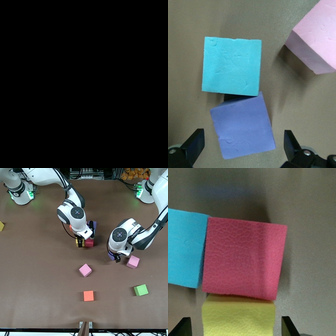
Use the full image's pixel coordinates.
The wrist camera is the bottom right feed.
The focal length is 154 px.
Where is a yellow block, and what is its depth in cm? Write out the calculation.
Position in the image: (238, 328)
Endpoints: (203, 326), (273, 326)
Apparent span = 273 - 203 = 70 px
Real span ≈ 5.6 cm
Distance from the camera = focal length * real span / apparent span = 154 * 5.6 / 70 = 12.3 cm
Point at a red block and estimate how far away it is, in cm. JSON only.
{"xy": [244, 261], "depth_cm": 11.8}
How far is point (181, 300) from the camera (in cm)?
18.5
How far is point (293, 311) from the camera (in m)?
0.186
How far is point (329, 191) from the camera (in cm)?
16.9
